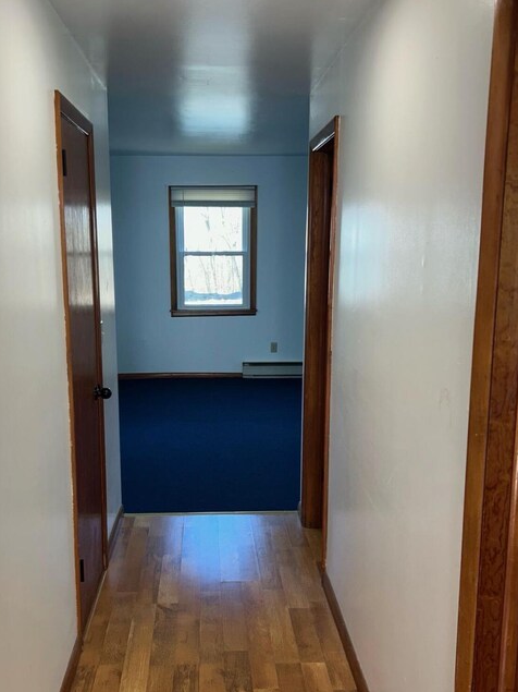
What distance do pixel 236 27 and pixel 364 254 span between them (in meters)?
0.98

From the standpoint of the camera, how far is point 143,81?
316 centimetres

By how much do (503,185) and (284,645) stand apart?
6.81 feet

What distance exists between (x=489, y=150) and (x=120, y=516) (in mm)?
3073

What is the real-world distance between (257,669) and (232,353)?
4.94 meters

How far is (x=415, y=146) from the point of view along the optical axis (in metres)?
1.73

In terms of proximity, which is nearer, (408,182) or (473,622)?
(473,622)

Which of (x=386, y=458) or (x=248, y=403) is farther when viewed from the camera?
(x=248, y=403)

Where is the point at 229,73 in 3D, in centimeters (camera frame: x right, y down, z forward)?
(-15, -131, 305)

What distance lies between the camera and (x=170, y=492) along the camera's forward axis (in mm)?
4107

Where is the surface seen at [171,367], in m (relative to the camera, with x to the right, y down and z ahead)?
(-1.01, 0.25, 7.16)

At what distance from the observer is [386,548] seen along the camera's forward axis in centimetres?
198

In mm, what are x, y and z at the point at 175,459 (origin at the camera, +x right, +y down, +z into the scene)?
(-626, 850, 4667)

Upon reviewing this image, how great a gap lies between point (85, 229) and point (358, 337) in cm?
129

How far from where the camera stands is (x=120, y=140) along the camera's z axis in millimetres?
5420

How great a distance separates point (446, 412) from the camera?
1.49 m

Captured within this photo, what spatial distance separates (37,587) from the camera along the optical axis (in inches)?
73.0

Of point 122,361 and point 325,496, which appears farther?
point 122,361

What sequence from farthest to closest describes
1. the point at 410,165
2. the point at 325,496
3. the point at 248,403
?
the point at 248,403
the point at 325,496
the point at 410,165

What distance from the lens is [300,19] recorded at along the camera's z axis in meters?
2.29

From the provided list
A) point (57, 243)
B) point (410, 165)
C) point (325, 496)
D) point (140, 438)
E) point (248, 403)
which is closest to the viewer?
point (410, 165)

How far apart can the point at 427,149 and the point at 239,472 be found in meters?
3.19

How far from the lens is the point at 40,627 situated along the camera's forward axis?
1883 mm
